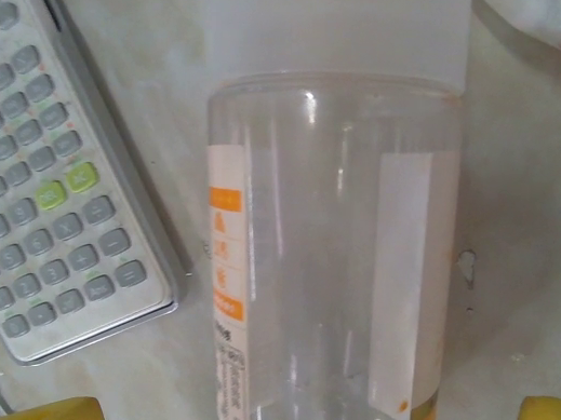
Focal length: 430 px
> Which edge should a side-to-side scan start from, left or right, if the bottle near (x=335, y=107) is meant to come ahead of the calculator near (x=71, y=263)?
right
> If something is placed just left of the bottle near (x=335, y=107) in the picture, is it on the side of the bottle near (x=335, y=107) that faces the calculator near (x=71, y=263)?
yes
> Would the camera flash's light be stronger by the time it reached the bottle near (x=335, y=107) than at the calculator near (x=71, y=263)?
yes
